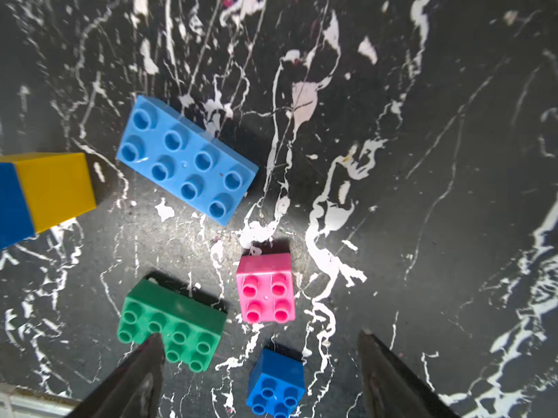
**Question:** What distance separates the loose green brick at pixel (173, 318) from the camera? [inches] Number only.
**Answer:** 5.5

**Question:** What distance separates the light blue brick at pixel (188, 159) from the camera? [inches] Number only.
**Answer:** 4.4

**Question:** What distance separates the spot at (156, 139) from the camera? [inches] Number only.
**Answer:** 4.3

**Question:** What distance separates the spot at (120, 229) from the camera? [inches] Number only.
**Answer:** 5.6

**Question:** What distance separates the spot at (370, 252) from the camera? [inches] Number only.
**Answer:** 5.7

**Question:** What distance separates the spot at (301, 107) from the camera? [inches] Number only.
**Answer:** 4.8

